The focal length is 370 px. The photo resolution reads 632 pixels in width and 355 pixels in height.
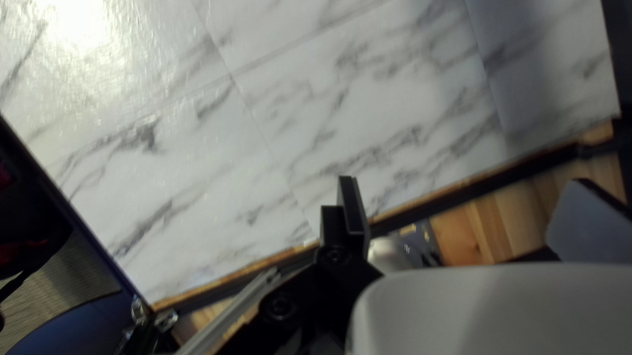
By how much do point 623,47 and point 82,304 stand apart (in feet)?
3.630

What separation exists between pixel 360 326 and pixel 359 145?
456 mm

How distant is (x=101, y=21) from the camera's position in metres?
0.451

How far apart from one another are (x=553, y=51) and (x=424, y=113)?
0.581 feet

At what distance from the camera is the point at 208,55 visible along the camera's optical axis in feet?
1.544

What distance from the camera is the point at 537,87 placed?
1.650ft

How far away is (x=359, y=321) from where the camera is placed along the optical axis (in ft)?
0.246

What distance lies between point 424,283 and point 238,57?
0.452 metres

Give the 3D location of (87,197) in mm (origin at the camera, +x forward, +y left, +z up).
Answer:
(529, 338, -29)

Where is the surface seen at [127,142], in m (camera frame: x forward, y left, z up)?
(0.504, 0.264, 0.049)

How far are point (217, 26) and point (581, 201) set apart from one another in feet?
1.443

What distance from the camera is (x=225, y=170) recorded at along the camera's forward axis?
0.524 meters

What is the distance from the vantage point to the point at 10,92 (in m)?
0.474

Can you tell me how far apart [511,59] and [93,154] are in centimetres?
58.4

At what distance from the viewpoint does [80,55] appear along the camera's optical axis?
1.519 ft

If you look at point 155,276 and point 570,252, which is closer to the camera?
point 570,252

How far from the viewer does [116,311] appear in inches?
32.80

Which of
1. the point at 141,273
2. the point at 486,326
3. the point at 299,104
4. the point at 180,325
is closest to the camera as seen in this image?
the point at 486,326

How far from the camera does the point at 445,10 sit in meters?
0.467

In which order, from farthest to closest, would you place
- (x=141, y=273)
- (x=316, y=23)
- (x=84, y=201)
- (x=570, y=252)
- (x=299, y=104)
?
(x=141, y=273), (x=84, y=201), (x=299, y=104), (x=316, y=23), (x=570, y=252)

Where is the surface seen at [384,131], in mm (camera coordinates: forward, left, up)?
(514, -96, 64)

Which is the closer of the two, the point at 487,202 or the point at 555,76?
the point at 555,76

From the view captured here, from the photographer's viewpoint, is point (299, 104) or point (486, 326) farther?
point (299, 104)
